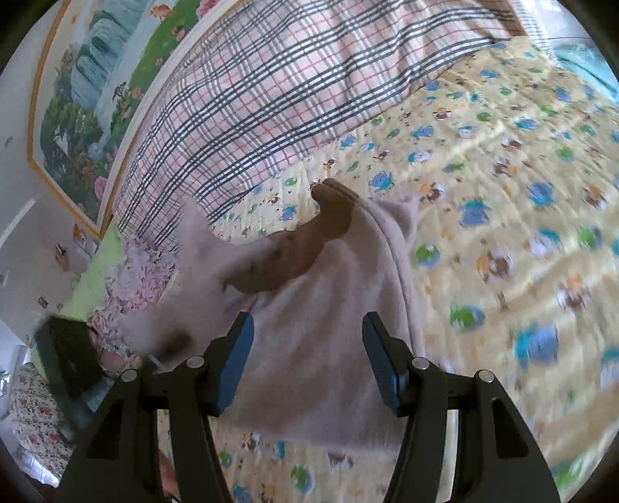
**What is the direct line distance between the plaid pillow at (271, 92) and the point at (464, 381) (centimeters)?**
50.0 cm

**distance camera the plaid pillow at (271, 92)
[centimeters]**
38.3 cm

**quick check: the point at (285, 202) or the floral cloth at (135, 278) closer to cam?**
the point at (285, 202)

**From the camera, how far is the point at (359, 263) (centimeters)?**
21.6 cm

